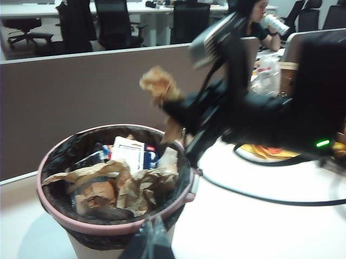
Prompt: which is deeper the spot at [82, 103] or the spot at [177, 205]
Response: spot at [82, 103]

Prompt: Determine the distance from the spot at [120, 159] to the spot at [133, 76]. [centimetres] Number only.
Response: 41.0

Prompt: Does the gap between the lens and the spot at [22, 121] exceed 100cm?
Response: no

Prompt: which one is more distant the spot at [187, 29] or the spot at [64, 45]
Response: spot at [187, 29]

Prompt: Quick one: the spot at [120, 159] or the spot at [133, 76], which is farther out from the camera?
Response: spot at [133, 76]

Prompt: Can you estimate how far the spot at [82, 103] is from the spot at [64, 45] in centimetres? Number only.
Response: 243.0

